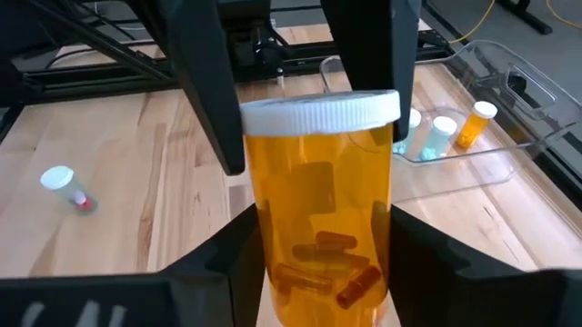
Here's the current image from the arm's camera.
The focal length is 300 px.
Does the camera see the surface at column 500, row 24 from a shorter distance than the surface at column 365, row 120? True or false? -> false
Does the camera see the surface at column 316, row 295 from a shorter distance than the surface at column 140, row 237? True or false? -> true
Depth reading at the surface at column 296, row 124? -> around 7.0 centimeters
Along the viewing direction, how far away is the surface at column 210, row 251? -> around 6.8 centimeters
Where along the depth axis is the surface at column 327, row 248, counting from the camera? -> around 8.0 centimeters
